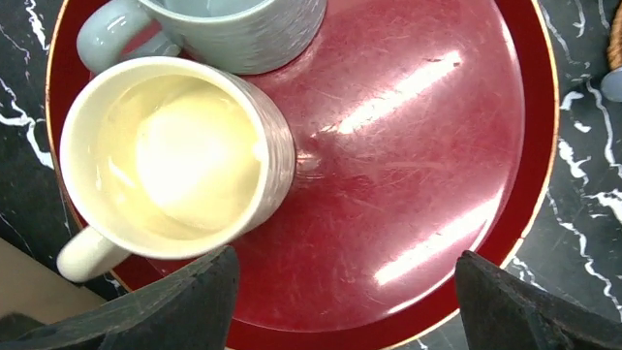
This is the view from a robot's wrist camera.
**Question:** Pushing it toward the image centre, which direction does the brown wooden coaster near column 617, row 49 go: left or right?
**Answer:** left

**Question:** Seen through the front of a slide of this image, which side holds the red tray near column 423, row 129, left or right?
**Answer:** right

